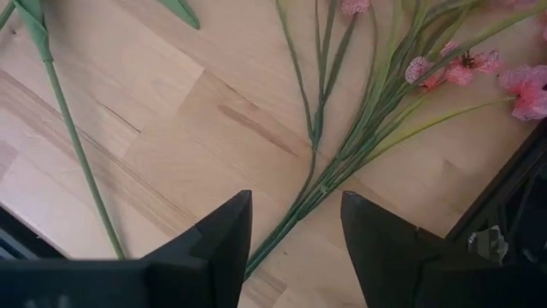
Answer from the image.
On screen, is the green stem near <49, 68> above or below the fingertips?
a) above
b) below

a

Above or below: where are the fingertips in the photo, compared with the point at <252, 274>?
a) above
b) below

a

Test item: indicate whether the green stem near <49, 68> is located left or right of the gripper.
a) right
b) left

b

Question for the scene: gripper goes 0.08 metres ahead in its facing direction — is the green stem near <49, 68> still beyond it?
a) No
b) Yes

b

